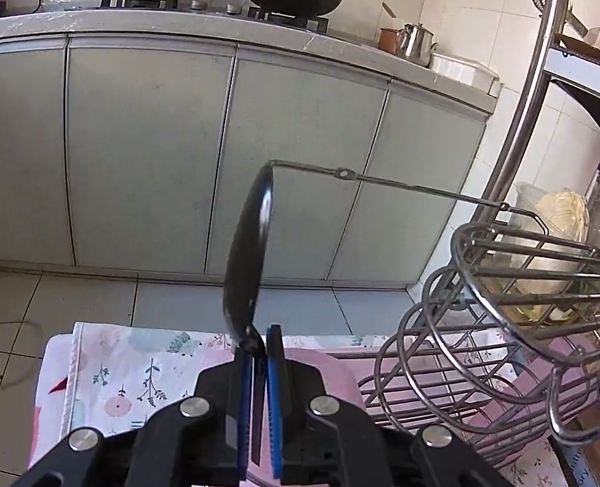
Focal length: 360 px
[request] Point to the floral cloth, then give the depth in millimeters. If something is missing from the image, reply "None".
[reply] (124,387), 261 mm
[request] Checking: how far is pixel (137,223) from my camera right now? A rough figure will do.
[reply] 901 mm.
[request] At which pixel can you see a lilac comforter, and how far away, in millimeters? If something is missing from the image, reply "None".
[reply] None
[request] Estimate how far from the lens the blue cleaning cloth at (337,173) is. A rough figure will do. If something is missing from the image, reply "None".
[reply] None
